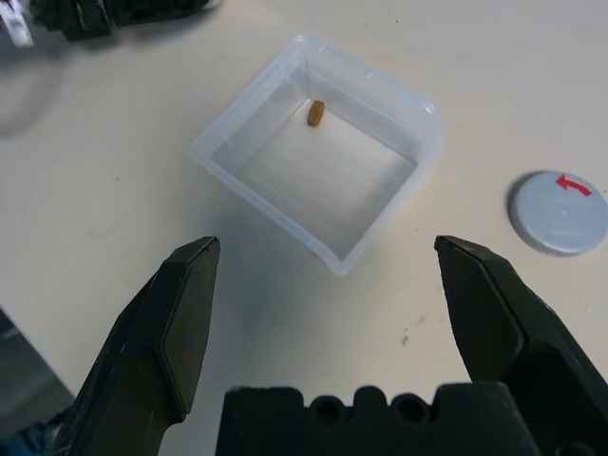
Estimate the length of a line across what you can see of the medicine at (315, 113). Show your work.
True size ≈ 1.8 cm
Opposite edges: (310, 126), (320, 101)
Size in pixels = √((320 − 310)² + (126 − 101)²) = 27 px
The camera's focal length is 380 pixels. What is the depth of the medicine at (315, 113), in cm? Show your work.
Distance = focal length × true size / size in pixels = 380 × 1.8 / 27 = 25.3 cm
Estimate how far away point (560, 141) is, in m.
0.227
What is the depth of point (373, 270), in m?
0.210
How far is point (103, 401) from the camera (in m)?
0.066
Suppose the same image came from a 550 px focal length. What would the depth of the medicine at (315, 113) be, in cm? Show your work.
Distance = focal length × true size / size in pixels = 550 × 1.8 / 27 = 36.7 cm
